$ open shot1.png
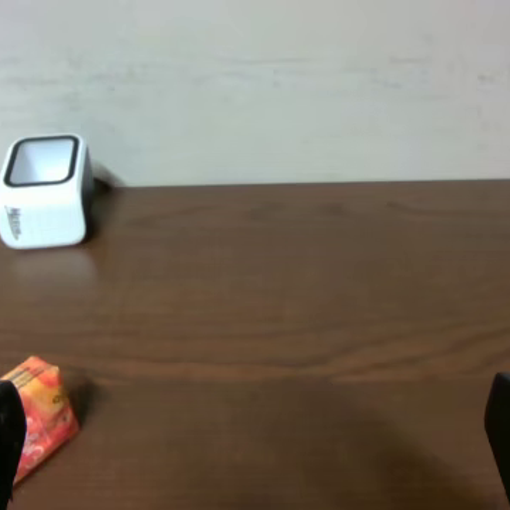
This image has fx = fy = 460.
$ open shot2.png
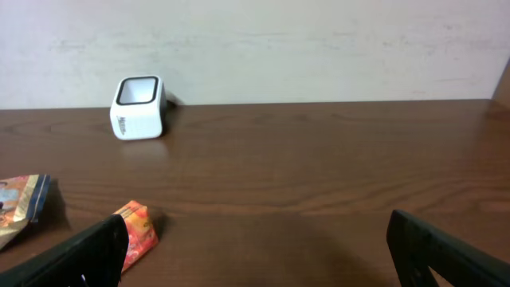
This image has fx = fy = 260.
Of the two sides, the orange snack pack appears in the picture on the left.
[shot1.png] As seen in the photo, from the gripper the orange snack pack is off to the left.
